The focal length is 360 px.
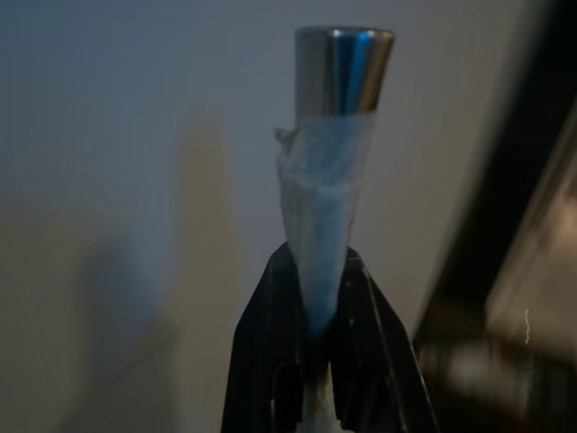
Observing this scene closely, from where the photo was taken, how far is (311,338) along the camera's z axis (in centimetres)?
7.3

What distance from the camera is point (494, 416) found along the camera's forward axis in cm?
88.3

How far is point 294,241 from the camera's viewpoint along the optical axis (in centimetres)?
7.1

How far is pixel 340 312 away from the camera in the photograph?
7.3 centimetres

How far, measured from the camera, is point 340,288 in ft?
0.246

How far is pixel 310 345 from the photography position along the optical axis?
0.073 m

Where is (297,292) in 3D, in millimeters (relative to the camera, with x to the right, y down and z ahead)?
(2, 15, 74)

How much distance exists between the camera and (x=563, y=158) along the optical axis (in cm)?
87.2

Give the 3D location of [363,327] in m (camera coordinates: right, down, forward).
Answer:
(0.014, 0.021, 0.068)

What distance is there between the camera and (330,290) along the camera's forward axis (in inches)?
2.83

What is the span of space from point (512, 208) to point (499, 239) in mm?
82

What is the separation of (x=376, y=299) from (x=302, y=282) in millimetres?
16

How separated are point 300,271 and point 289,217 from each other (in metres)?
0.011

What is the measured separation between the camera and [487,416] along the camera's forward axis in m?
0.884

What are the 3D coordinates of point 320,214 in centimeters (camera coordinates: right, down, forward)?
(0.6, -0.1, 6.6)
